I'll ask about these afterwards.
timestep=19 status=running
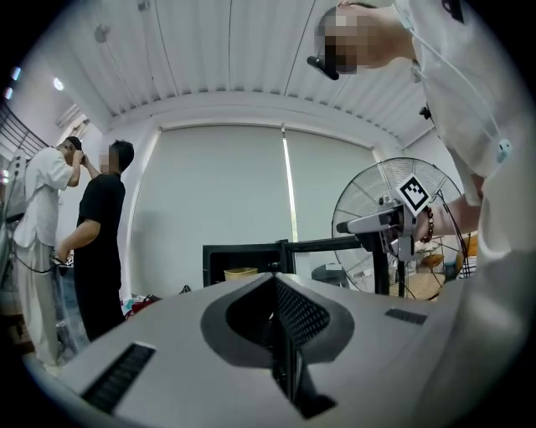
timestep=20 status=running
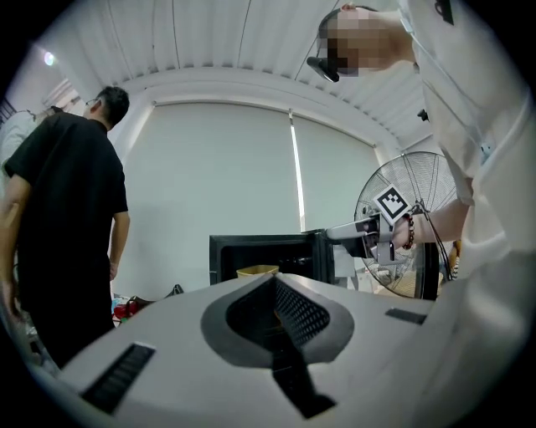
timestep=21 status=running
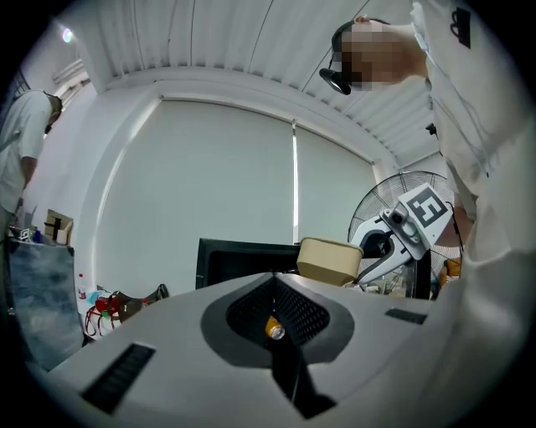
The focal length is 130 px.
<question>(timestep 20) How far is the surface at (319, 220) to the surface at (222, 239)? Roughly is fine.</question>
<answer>1.0 m</answer>
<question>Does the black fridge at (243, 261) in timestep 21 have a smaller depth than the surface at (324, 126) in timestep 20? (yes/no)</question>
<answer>yes</answer>
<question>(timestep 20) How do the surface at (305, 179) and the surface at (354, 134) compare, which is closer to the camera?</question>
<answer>the surface at (305, 179)</answer>
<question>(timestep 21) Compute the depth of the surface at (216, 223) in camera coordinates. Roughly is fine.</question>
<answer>0.9 m</answer>
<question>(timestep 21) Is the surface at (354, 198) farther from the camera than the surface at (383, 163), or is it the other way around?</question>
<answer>the surface at (383, 163)</answer>
